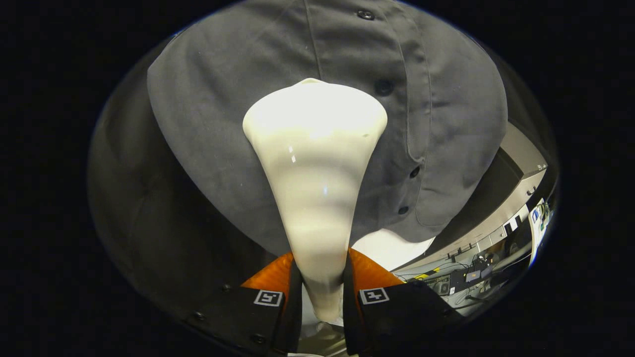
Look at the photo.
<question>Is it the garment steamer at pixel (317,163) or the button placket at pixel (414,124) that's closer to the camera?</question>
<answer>garment steamer</answer>
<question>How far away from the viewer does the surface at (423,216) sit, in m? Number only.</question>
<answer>0.237</answer>
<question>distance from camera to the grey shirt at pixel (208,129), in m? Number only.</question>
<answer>0.123</answer>
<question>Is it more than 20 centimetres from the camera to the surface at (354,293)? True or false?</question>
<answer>false</answer>
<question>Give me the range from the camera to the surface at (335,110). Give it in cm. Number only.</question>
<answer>11.1</answer>
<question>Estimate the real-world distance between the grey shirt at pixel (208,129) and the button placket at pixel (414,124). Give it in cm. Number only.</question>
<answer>21.4</answer>
